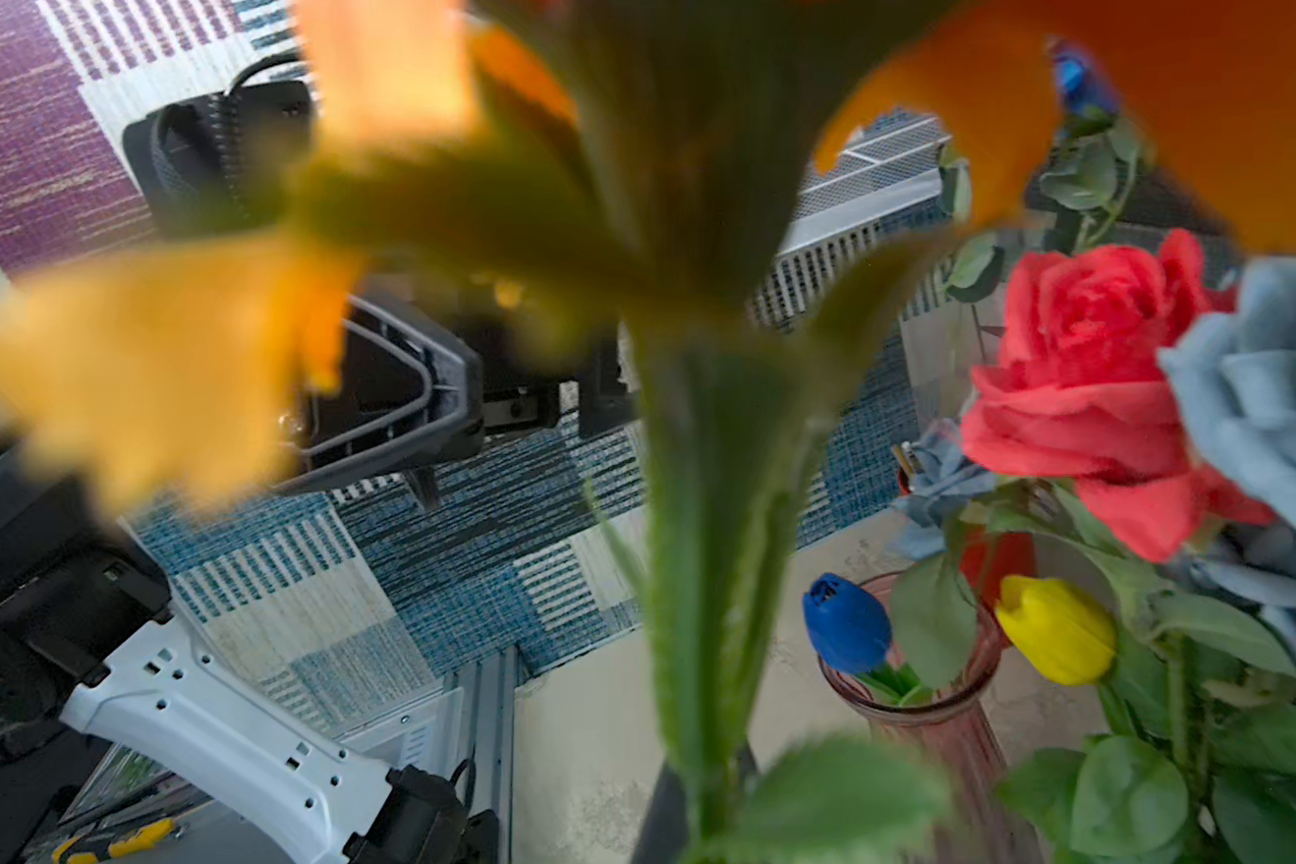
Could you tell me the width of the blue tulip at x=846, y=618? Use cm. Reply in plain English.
About 3.4 cm, judging by the image.
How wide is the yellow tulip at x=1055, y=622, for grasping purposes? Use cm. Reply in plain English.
Approximately 3.2 cm.
